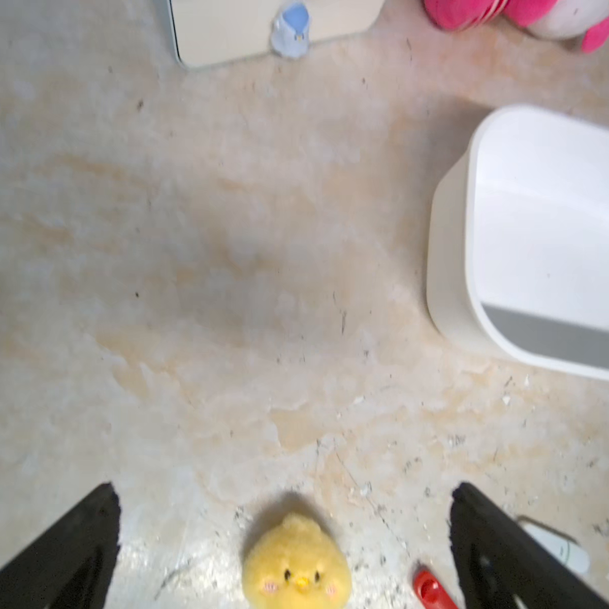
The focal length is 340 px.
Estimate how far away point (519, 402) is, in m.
0.26
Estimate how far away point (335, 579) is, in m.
0.19
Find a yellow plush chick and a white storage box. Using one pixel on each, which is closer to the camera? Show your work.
Yellow plush chick: at (294, 570), depth ~ 19.0 cm
White storage box: at (603, 263), depth ~ 29.2 cm
Compare the depths: 19.0 < 29.2
Closer: yellow plush chick
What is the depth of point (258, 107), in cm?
26.6
